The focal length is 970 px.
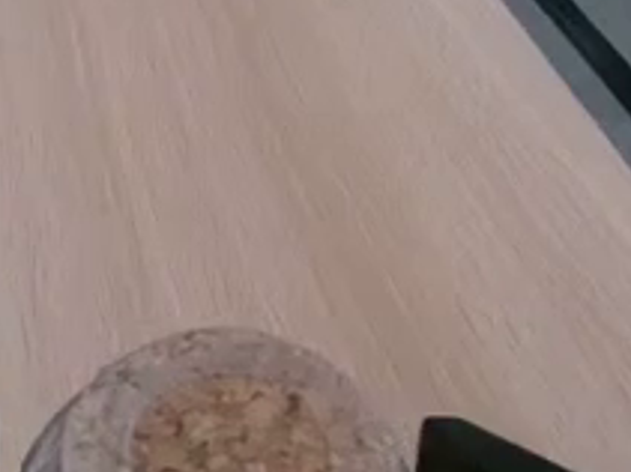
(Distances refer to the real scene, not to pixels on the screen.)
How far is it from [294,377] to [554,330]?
0.10 meters

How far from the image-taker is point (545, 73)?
237 mm

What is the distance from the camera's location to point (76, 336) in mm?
165

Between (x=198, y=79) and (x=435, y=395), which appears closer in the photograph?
(x=435, y=395)

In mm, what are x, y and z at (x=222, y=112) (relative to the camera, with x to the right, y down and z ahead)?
(-21, -27, 211)

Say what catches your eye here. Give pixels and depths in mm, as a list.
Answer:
- plank (28, 13): 226 mm

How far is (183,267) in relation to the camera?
180 millimetres

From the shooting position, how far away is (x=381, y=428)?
0.318 feet

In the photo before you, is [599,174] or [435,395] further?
[599,174]

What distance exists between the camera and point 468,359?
6.92 inches

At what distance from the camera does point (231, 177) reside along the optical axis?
198 mm

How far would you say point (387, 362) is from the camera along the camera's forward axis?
17.2cm

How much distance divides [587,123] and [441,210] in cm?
4.7

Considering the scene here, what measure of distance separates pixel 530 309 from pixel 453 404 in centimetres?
2.7

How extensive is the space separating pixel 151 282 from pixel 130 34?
0.08 meters

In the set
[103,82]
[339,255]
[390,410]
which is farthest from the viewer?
[103,82]

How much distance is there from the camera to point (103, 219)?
184mm

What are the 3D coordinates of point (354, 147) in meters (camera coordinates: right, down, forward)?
(0.007, -0.018, 0.209)
